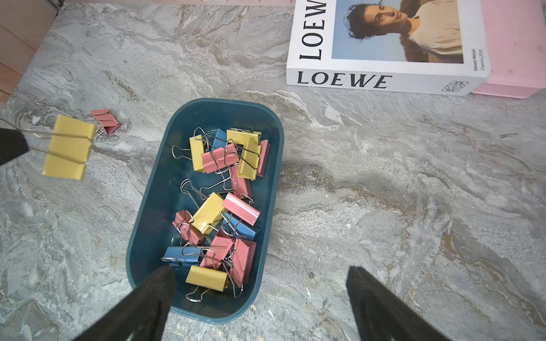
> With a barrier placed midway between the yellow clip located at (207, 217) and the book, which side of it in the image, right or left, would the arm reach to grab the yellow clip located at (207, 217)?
Left
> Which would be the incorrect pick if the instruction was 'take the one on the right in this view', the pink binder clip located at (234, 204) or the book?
The pink binder clip
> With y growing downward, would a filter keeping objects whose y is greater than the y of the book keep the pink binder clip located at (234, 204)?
Yes
